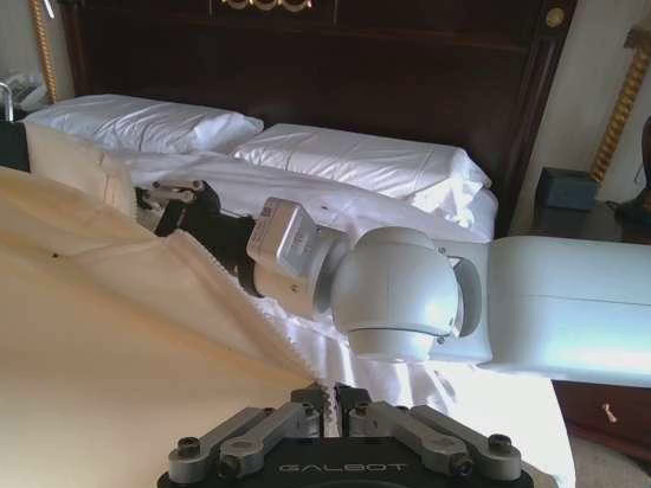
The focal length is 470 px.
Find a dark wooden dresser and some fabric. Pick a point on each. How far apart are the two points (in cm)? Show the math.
Dark wooden dresser: pixel (635, 421), depth: about 121.9 cm
Fabric: pixel (437, 178), depth: about 123.4 cm
Gap across the image: about 82.5 cm
Depth gap = 123.4 - 121.9 = 1.5 cm
Total distance = sqrt(gap across the image^2 + depth gap^2) = sqrt(82.5^2 + 1.5^2) = 82.5 cm
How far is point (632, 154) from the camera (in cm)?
138.5
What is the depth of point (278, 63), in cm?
166.4
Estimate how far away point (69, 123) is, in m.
1.675
